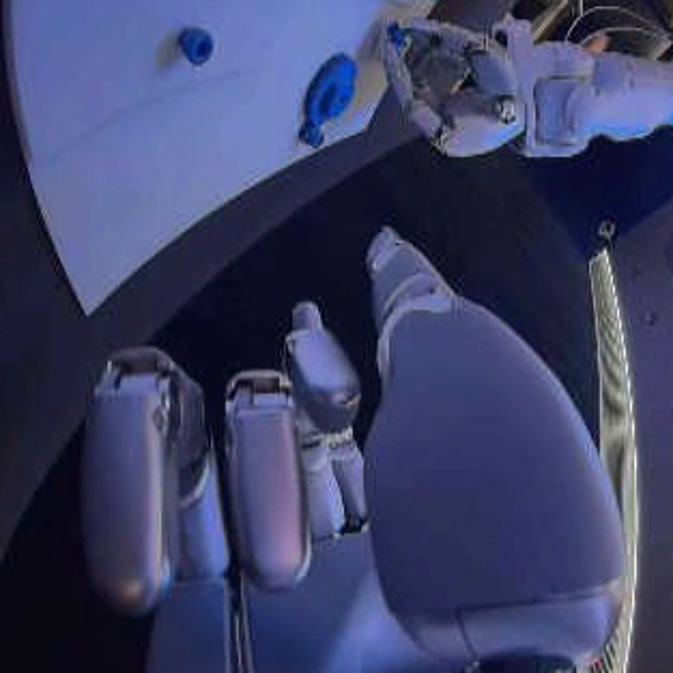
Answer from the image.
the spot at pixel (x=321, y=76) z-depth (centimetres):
21.0
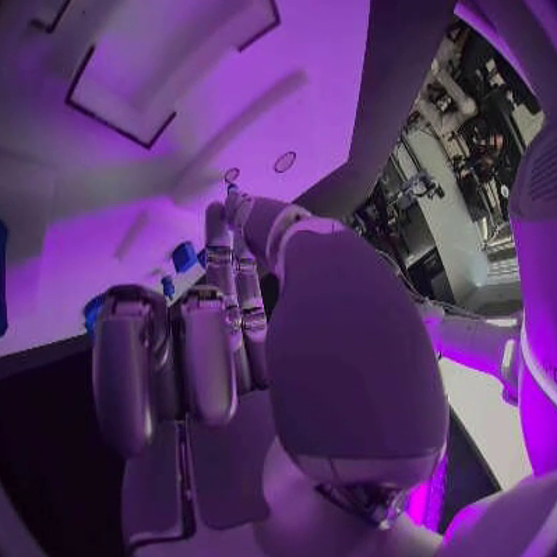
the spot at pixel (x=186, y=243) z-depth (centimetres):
16.3
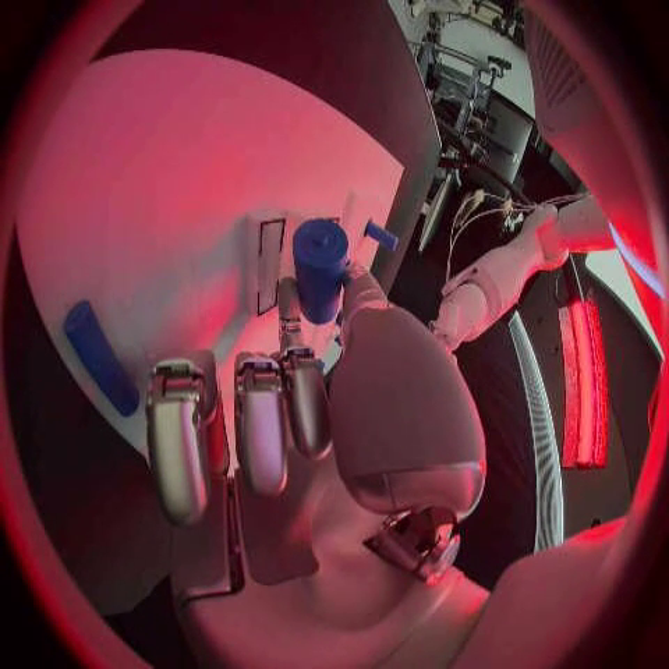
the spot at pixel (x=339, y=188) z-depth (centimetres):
14.9
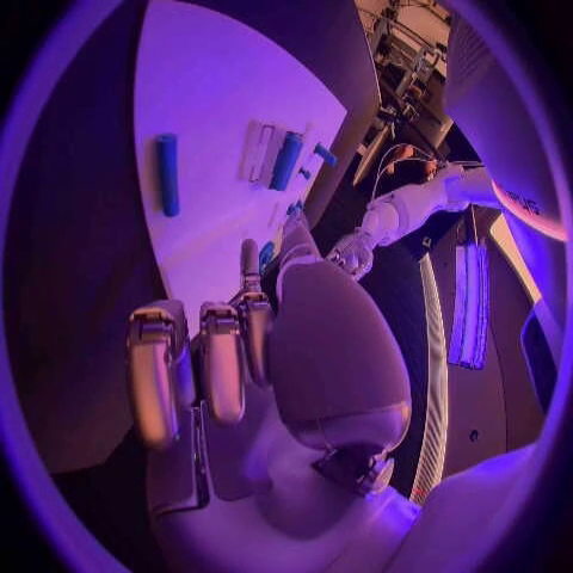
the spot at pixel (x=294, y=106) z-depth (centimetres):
14.8
